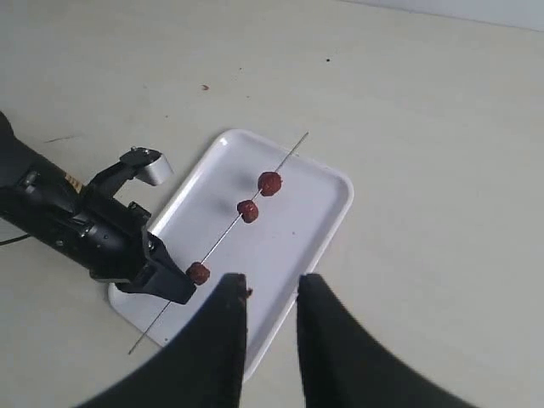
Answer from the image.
Pick the nearer of the surface at (492, 153) and the surface at (53, 225).
Answer: The surface at (53, 225).
Which is more close to camera, the surface at (170, 346) or the surface at (444, 137)?
Answer: The surface at (170, 346).
Give me the range from the camera to the surface at (52, 99). A rough figure will do.
Answer: 66cm.
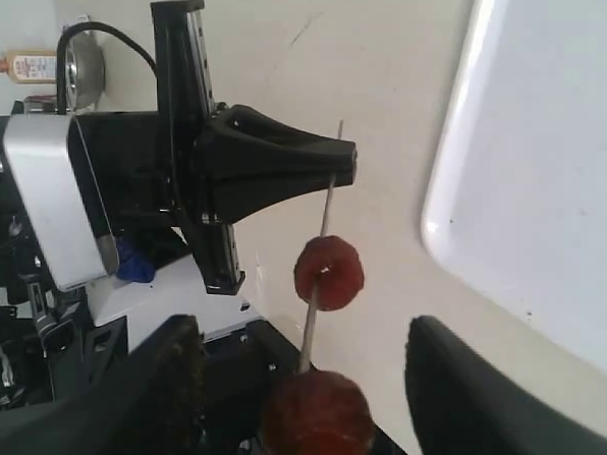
Pick the nearer of the surface at (150, 284) and the surface at (170, 88).
Answer: The surface at (170, 88).
Which is more close to camera, the surface at (606, 75) or the surface at (254, 72)?
Answer: The surface at (606, 75).
Give me the range from the camera to the surface at (549, 249). A rough figure will do.
Answer: 31cm.
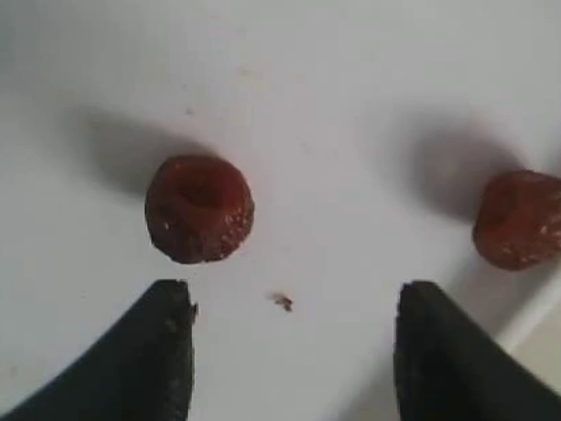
Which is more close to camera, the surface at (318, 115) or the surface at (216, 394)?
Answer: The surface at (318, 115).
Give me the range from the camera to the surface at (354, 31). A rough figure will do.
Answer: 14cm.
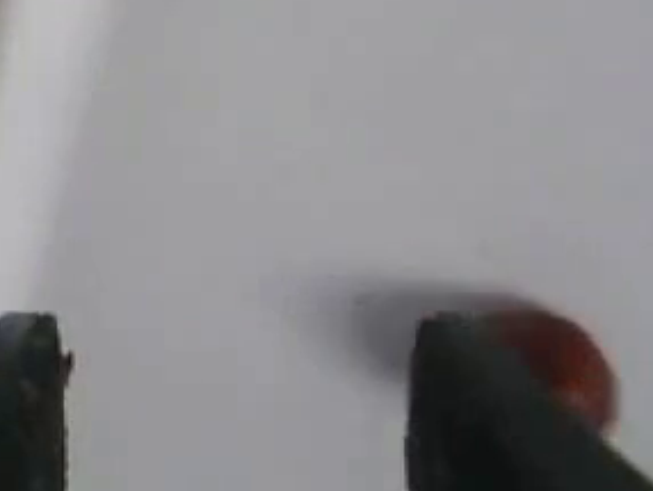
Which is more close to camera, the surface at (165, 336) or the surface at (553, 110)?
Answer: The surface at (553, 110).
Give me the range from the camera to the surface at (469, 147). A rough figure will do.
Answer: 18cm.
